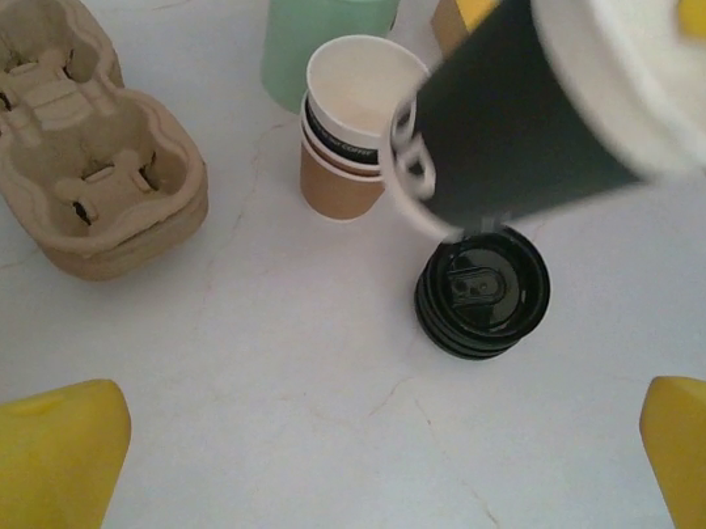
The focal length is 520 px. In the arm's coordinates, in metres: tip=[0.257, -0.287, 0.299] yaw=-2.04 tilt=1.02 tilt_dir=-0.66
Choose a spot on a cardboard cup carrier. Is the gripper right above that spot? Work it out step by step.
Cardboard cup carrier: at (74, 143)
Where the gripper would land: (256, 489)
Error right in the image ≈ -0.143 m
Error up in the image ≈ 0.190 m
Image right, in the arm's axes = (cos(yaw), sin(yaw)) = (cos(-2.04), sin(-2.04)) = (-0.452, -0.892)
Image up, in the arm's axes = (-sin(yaw), cos(yaw)) = (0.892, -0.452)
Move = error right × image right + error up × image up = -0.143 × (-0.452, -0.892) + 0.190 × (0.892, -0.452) = (0.234, 0.042) m
Goal = tip + move = (0.257, -0.287) + (0.234, 0.042) = (0.491, -0.245) m
Length of the move = √(0.234² + 0.042²) = 0.238 m
Lined up (within 0.02 m)? 0.238 ≥ 0.02, so no
